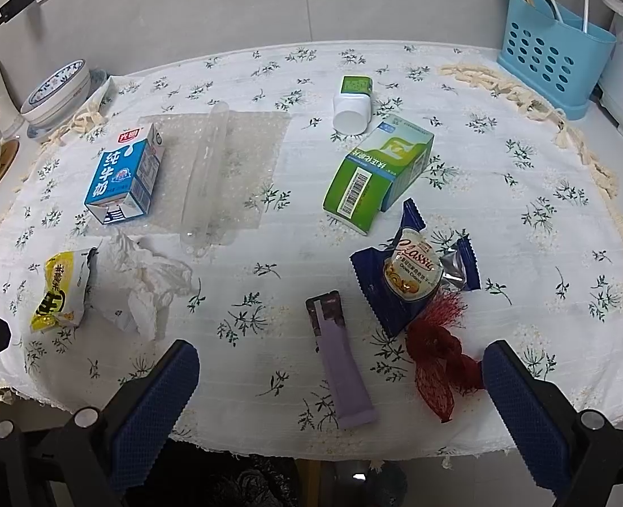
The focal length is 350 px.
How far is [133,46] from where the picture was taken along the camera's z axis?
0.503 metres

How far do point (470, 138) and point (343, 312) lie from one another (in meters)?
0.244

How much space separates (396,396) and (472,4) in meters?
0.551

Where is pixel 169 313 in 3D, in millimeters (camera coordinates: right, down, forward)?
(-126, 53, 287)

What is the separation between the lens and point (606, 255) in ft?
0.827

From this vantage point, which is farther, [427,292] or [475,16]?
[475,16]

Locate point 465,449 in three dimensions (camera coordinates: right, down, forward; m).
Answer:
(0.107, 0.143, 0.205)

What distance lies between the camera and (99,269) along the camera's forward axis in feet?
1.065

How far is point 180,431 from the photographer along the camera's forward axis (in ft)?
0.771

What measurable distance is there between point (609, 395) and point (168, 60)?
777mm

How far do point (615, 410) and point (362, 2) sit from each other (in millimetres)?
602

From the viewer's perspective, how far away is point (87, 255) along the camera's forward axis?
0.337 m

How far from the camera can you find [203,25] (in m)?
0.478

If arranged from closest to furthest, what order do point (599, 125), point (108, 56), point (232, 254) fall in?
1. point (232, 254)
2. point (599, 125)
3. point (108, 56)

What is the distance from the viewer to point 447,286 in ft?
0.860

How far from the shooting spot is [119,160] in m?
0.338

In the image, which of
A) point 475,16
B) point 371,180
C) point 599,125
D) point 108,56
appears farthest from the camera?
point 108,56

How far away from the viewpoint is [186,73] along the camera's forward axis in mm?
506

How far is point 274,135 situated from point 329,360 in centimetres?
25.6

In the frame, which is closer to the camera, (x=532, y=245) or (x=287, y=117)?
(x=532, y=245)

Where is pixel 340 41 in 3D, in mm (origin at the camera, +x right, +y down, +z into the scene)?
(41, -345, 492)

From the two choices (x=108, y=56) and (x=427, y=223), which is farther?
(x=108, y=56)

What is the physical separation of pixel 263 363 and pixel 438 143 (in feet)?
0.931
